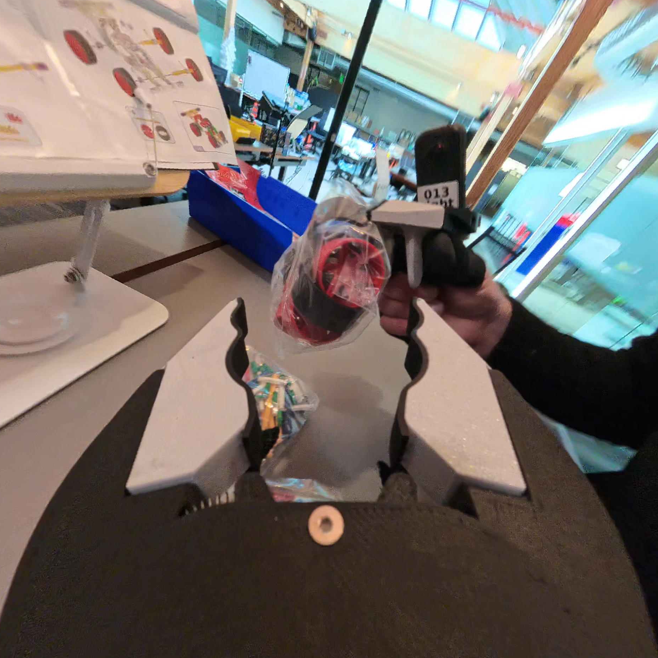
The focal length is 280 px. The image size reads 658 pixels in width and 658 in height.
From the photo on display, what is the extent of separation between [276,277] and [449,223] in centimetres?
13.1

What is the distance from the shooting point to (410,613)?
0.132 feet

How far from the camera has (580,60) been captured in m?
4.374

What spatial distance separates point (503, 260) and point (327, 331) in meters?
2.555

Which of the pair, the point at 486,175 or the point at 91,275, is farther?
the point at 486,175

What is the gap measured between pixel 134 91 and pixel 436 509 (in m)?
0.402

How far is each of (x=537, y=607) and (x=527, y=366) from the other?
343 millimetres

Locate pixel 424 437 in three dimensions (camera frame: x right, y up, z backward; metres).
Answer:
(0.023, -0.026, -0.068)

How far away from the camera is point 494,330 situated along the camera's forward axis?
0.300m

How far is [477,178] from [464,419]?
4.303m

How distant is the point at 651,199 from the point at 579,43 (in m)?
1.633

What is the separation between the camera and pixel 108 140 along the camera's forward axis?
248 mm

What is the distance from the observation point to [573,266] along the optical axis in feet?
11.263

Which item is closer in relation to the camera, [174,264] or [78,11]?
[78,11]

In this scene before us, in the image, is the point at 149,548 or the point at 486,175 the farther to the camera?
the point at 486,175

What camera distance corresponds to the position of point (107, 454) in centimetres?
6.5

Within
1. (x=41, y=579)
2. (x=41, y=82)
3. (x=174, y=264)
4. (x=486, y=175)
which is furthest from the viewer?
(x=486, y=175)

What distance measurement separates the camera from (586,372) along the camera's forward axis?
32.9cm

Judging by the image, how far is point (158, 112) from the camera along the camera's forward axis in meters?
0.297

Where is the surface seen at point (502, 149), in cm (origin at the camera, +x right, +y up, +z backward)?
(200.0, 207.2, -325.9)

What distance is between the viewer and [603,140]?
13.841 ft

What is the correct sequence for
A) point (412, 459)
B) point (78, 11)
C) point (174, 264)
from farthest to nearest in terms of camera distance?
point (174, 264), point (78, 11), point (412, 459)

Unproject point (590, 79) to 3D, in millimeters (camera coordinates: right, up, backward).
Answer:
(4353, 4147, -4709)
